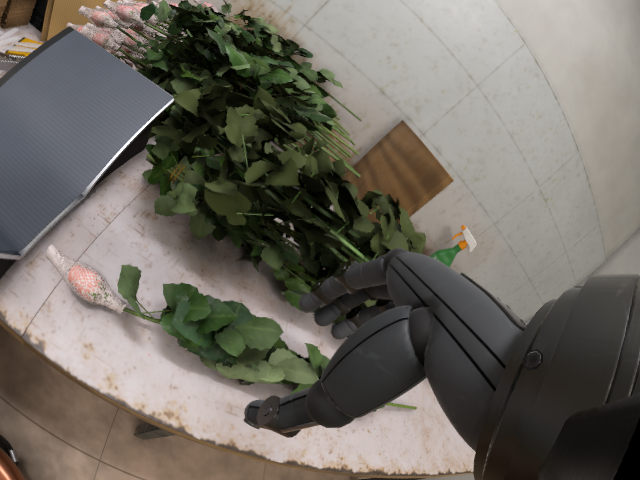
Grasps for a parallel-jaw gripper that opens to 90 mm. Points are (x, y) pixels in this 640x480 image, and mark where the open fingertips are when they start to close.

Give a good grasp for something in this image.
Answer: [[103, 298], [146, 302]]

